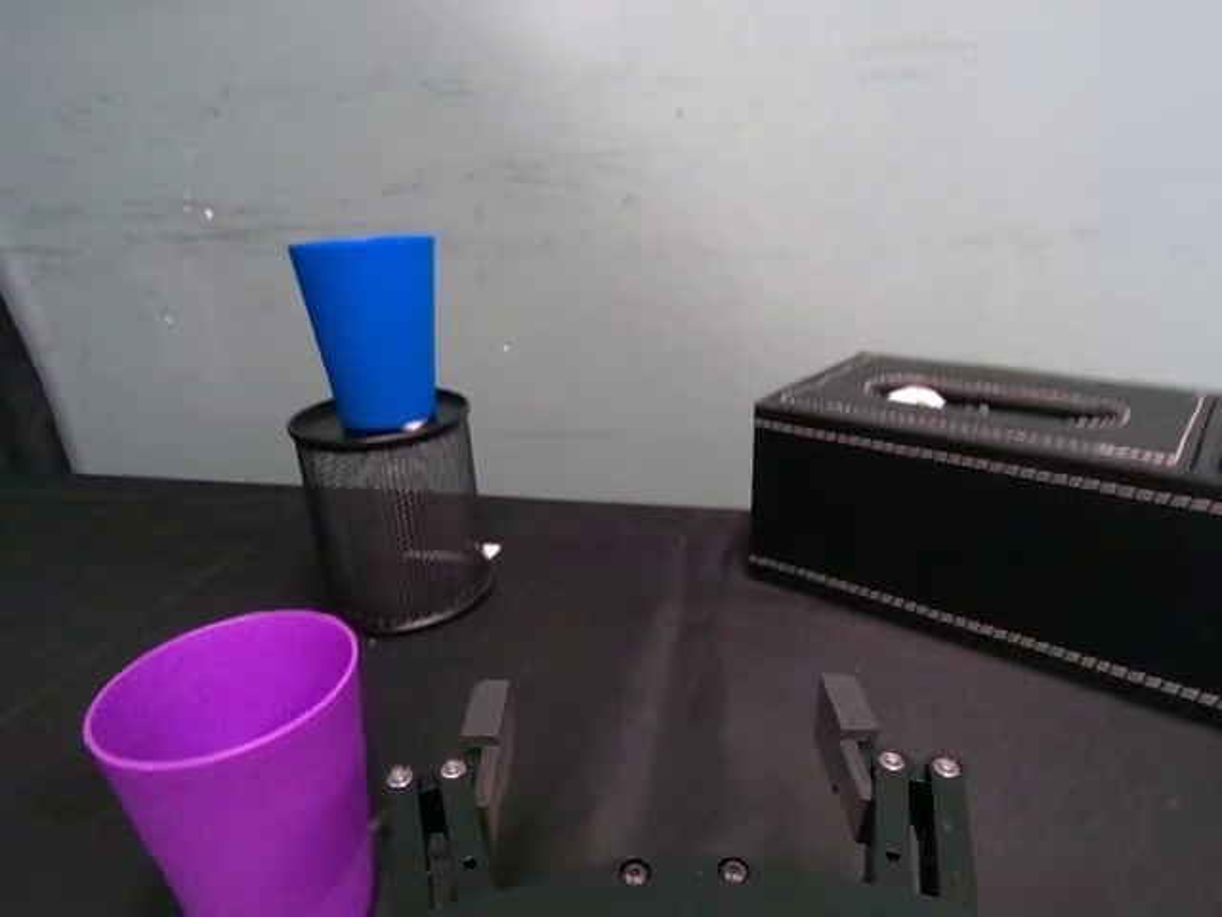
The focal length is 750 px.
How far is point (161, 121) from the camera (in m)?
0.771
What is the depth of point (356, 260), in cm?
30.9
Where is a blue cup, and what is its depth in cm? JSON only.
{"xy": [367, 287], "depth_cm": 31.4}
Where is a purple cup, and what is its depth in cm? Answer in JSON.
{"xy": [201, 768], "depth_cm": 15.9}
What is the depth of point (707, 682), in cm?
31.5
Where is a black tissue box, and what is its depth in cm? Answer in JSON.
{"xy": [1033, 516], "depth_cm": 29.4}
